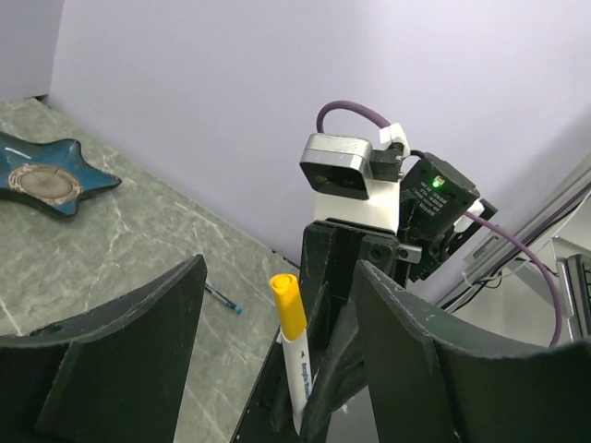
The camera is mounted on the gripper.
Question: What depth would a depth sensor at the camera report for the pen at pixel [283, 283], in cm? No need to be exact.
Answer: 16 centimetres

